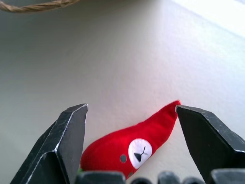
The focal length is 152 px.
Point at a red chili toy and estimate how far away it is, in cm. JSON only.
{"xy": [130, 147], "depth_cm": 14.0}
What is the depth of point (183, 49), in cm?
20.7
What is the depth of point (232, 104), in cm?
17.9
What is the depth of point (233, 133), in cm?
6.3
